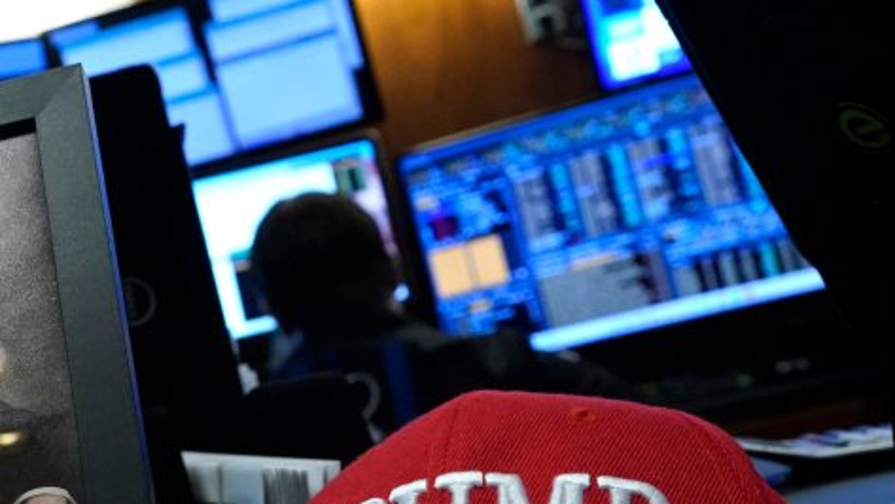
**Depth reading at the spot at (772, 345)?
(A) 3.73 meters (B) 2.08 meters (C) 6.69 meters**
(B)

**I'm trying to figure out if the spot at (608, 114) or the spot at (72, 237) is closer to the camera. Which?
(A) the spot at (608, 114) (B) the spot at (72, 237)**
(B)

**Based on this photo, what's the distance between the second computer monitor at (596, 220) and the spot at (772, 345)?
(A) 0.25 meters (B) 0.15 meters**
(A)

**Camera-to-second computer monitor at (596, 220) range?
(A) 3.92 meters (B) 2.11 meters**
(B)

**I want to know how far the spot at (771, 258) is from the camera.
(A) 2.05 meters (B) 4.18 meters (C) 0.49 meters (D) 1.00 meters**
(A)

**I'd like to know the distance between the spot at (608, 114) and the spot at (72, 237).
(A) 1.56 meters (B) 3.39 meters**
(A)

